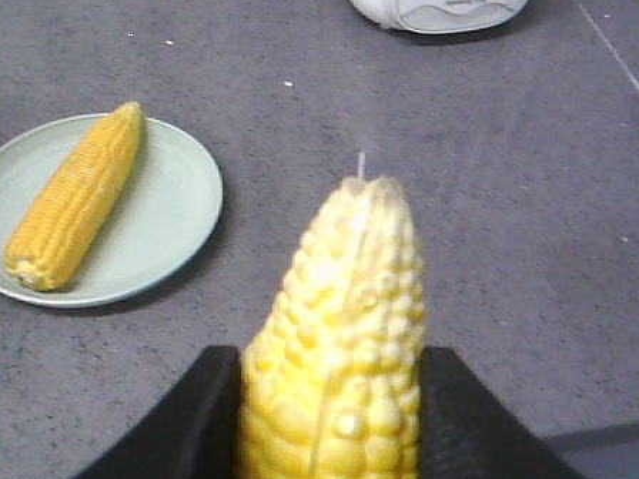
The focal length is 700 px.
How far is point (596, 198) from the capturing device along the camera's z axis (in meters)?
0.615

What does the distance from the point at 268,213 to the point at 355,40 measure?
0.260m

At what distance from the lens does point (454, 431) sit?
0.294 feet

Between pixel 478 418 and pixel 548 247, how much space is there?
51.5 centimetres

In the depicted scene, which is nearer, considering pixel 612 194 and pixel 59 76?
pixel 612 194

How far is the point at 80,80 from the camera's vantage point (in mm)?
686

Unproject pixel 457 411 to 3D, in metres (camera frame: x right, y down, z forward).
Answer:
(0.018, 0.023, 0.093)

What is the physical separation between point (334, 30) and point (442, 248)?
0.307 m

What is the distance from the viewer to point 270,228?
22.71 inches

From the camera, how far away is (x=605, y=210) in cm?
60.7

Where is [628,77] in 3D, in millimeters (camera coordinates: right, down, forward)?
(319, -168, 725)

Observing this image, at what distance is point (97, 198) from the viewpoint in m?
0.532

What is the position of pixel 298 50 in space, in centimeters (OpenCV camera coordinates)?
(-2.1, -19.7, 73.0)

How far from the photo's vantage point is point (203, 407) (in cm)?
9.4

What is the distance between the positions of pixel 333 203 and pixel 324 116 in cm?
56.3

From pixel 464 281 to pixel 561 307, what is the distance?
0.246ft

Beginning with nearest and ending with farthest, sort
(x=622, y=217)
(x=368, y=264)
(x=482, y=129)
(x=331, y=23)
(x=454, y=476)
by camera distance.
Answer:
1. (x=454, y=476)
2. (x=368, y=264)
3. (x=622, y=217)
4. (x=482, y=129)
5. (x=331, y=23)

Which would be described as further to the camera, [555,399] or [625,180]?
[625,180]

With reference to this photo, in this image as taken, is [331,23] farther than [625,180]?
Yes

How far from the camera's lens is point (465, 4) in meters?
0.709

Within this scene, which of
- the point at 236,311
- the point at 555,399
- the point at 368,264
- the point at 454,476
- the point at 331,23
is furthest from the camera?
the point at 331,23

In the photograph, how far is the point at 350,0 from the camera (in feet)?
2.478
